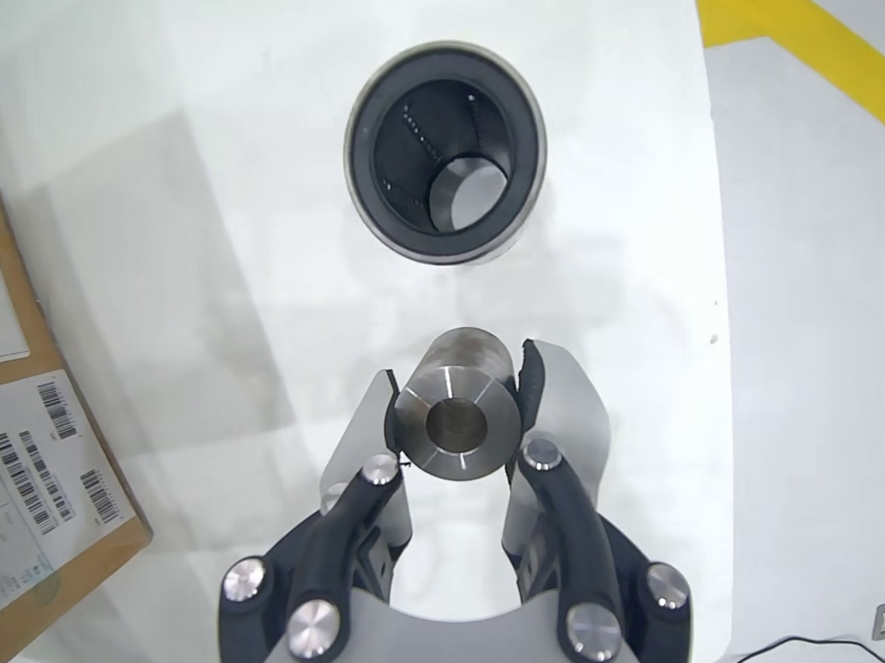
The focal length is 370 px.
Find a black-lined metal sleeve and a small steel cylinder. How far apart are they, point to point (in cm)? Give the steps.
Black-lined metal sleeve: at (389, 172), depth ≈ 10.5 cm
Small steel cylinder: at (458, 427), depth ≈ 10.7 cm
Offset in the image plane ≈ 7.6 cm
Depth offset = 10.7 − 10.5 = 0.2 cm
Straight-line distance = √(offset in the image plane² + depth offset²) = √(7.6² + 0.2²) = 7.6 cm
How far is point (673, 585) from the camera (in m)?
0.068
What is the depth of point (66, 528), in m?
0.188
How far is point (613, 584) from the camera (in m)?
0.064
